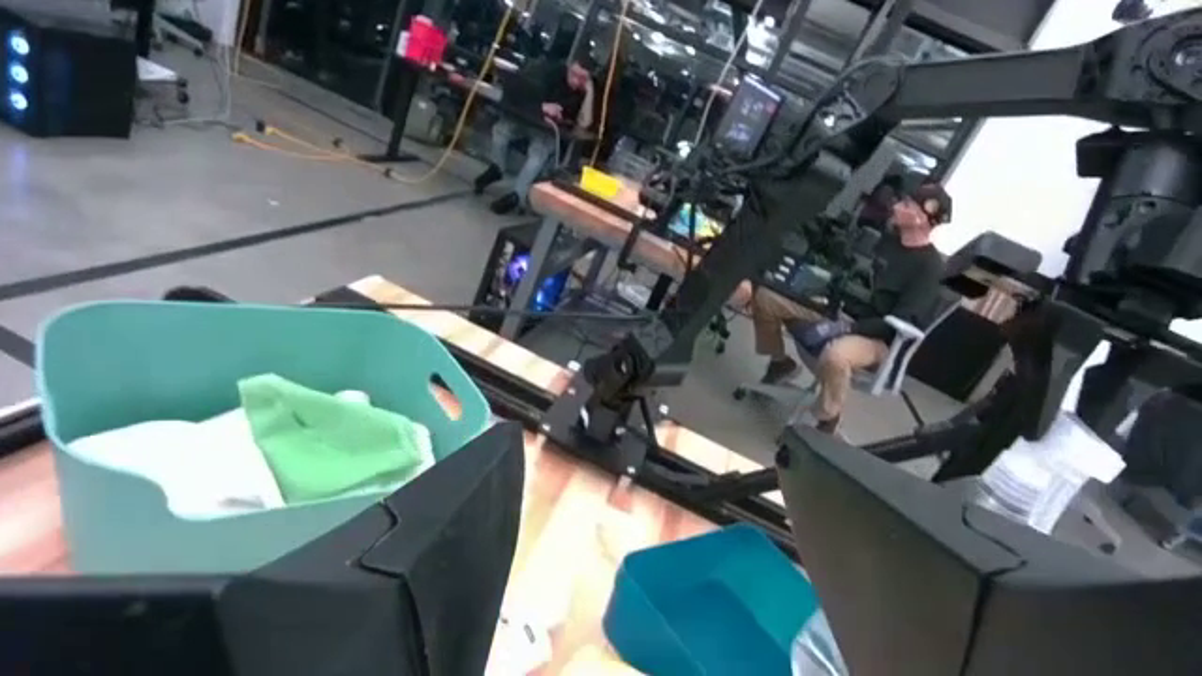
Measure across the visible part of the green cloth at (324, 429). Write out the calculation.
Physical size ≈ 10.3 cm
Edges: (258, 444), (398, 413)
Size in pixels = √((398 - 258)² + (444 - 413)²) = 143 px
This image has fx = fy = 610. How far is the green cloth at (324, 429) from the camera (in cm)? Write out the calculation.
Depth = focal length × physical size / size in pixels = 610 × 10.3 / 143 = 43.9 cm
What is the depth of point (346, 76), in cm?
495.7
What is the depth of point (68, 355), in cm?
39.9
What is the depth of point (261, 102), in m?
4.475
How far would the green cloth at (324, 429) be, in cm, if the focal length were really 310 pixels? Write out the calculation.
Depth = focal length × physical size / size in pixels = 310 × 10.3 / 143 = 22.3 cm
